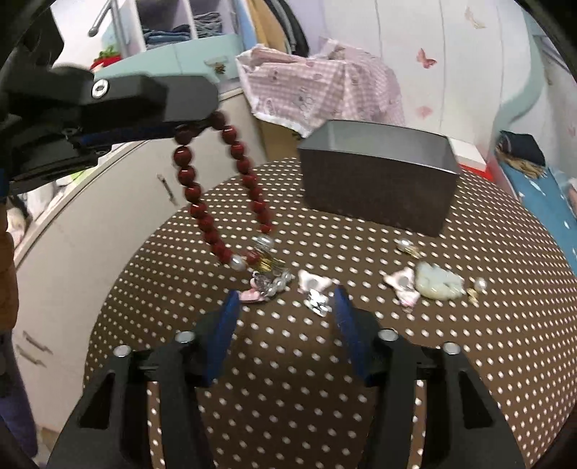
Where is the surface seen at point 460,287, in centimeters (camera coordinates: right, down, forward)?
(13.5, 3.5, 12.8)

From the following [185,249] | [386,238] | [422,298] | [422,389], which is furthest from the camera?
[185,249]

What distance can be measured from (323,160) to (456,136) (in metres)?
1.487

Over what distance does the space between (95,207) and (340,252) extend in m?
0.639

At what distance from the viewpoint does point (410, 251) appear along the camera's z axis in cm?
16.6

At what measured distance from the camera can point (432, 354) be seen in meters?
0.062

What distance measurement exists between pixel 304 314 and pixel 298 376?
1.80 inches

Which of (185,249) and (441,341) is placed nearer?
(441,341)

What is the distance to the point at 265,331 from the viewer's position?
0.147m

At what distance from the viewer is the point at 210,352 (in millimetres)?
72

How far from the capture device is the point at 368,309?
0.144 m

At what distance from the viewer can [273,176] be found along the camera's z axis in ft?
0.958

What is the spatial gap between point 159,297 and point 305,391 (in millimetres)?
153

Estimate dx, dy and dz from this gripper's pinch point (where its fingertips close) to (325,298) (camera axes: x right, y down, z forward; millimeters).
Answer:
(29, 5, 26)

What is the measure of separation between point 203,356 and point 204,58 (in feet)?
3.375

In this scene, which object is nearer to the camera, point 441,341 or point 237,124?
point 441,341

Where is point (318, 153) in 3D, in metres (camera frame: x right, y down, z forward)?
(0.030, -0.075, 0.179)

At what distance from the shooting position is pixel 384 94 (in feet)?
2.649

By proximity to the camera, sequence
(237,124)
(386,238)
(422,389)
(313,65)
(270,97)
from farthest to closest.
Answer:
(237,124)
(270,97)
(313,65)
(386,238)
(422,389)

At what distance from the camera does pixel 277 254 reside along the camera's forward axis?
195mm

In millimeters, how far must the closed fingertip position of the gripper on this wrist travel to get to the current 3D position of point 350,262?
72

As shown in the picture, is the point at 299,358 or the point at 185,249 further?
the point at 185,249

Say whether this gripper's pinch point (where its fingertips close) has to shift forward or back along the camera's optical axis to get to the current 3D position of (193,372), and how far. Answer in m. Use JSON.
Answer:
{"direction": "back", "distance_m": 0.068}

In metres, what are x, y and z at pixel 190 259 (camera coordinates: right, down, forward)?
(-0.094, 0.019, 0.211)

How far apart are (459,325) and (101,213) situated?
2.455ft

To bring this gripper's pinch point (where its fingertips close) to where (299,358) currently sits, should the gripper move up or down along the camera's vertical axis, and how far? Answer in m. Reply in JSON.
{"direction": "down", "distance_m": 0.039}

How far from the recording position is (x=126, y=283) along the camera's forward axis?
0.201 m
